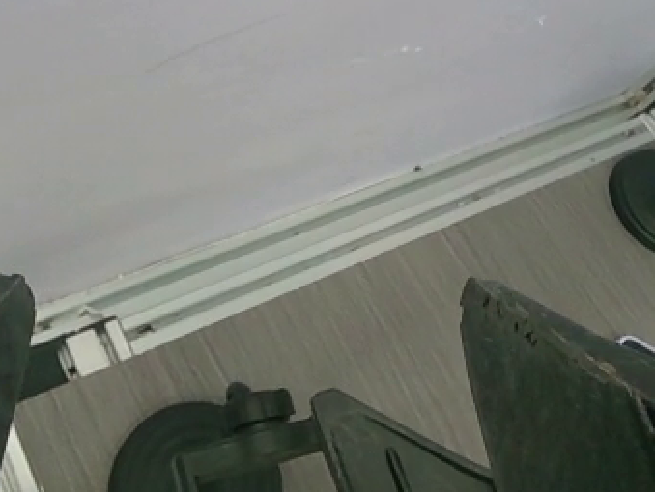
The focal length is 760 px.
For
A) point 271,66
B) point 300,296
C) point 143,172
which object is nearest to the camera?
point 271,66

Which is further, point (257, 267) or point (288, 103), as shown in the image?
point (257, 267)

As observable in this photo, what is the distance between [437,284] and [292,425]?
1.039 ft

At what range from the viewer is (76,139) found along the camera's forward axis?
392mm

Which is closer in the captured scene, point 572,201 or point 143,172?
point 143,172

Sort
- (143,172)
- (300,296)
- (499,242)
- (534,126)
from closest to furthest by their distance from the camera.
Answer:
(143,172)
(300,296)
(499,242)
(534,126)

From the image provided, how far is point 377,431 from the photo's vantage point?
313mm

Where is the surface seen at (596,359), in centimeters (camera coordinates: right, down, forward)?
(3.5, 1.5, 10.2)

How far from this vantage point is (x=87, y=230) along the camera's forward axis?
1.626ft

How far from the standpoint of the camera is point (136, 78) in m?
0.371

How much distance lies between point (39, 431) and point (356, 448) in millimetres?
263

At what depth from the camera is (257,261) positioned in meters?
0.599

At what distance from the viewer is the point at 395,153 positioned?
0.657 meters

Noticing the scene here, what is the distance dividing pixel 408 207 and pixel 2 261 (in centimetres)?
34.4

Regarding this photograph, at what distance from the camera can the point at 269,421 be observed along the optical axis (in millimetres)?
326

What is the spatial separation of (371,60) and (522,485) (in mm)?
389

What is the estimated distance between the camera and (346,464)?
12.13 inches

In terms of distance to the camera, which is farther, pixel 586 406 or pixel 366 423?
pixel 366 423

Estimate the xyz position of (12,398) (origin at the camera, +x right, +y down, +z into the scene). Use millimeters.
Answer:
(-57, 28, 135)

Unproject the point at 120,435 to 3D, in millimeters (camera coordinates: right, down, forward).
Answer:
(-137, 124, 497)

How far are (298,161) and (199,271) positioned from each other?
0.118 meters

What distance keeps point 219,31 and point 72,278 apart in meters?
0.262

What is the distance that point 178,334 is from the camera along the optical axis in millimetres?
541
